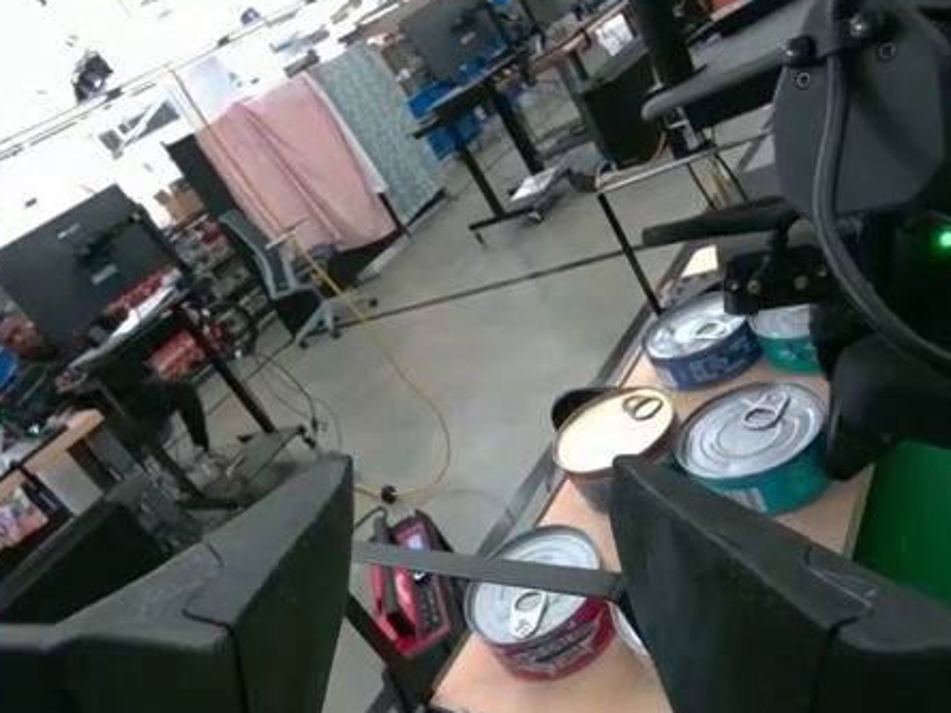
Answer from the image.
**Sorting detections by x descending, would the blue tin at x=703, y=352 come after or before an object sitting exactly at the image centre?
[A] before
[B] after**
A

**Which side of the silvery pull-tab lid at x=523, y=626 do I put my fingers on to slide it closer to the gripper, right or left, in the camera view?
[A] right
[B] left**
A

